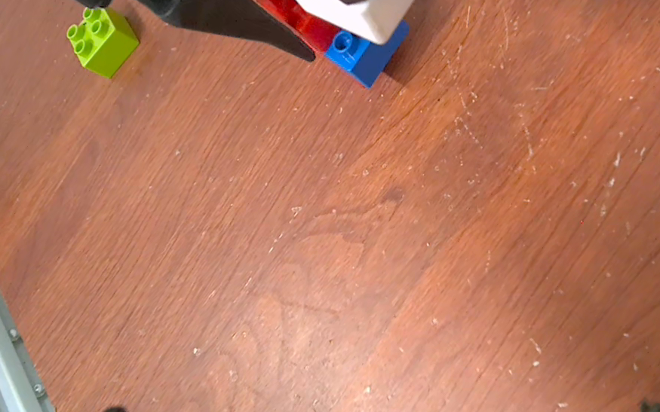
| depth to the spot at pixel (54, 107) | 14.4 in |
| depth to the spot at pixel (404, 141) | 8.9 in |
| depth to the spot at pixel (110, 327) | 11.8 in |
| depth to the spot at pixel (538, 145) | 7.7 in |
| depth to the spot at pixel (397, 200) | 8.8 in |
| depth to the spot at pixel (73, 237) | 13.0 in |
